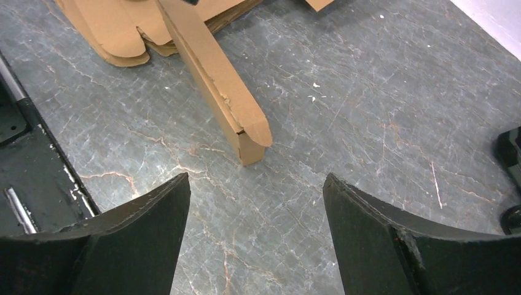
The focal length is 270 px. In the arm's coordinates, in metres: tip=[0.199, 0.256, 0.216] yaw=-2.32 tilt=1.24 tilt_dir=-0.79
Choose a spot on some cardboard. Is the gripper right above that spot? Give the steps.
Cardboard: at (238, 112)
Where the gripper would land: (242, 215)
Offset right in the image ≈ -0.011 m
Offset up in the image ≈ 0.075 m
Image right, in the arm's axes = (cos(yaw), sin(yaw)) = (cos(-2.32), sin(-2.32)) = (-0.681, -0.732)
Image up, in the arm's axes = (-sin(yaw), cos(yaw)) = (0.732, -0.681)
Move = offset right × image right + offset up × image up = -0.011 × (-0.681, -0.732) + 0.075 × (0.732, -0.681) = (0.062, -0.043) m
Goal = tip + move = (0.199, 0.256) + (0.062, -0.043) = (0.261, 0.213) m
Length of the move = √(0.062² + (-0.043)²) = 0.075 m
Lined up (within 0.02 m)? 0.075 ≥ 0.02, so no
